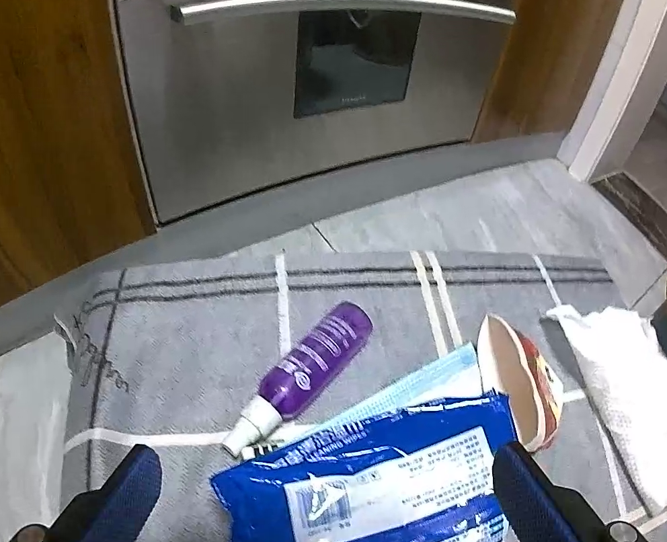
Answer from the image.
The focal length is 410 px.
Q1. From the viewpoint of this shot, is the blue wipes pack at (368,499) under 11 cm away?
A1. No.

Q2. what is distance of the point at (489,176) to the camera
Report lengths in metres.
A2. 0.896 m.

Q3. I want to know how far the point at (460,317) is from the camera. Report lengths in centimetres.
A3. 32.4 cm.

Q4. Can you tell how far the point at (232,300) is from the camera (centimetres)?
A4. 31.1 cm.

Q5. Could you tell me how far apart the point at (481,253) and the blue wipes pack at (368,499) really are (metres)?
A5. 0.262 m.

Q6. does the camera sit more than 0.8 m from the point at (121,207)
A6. No.

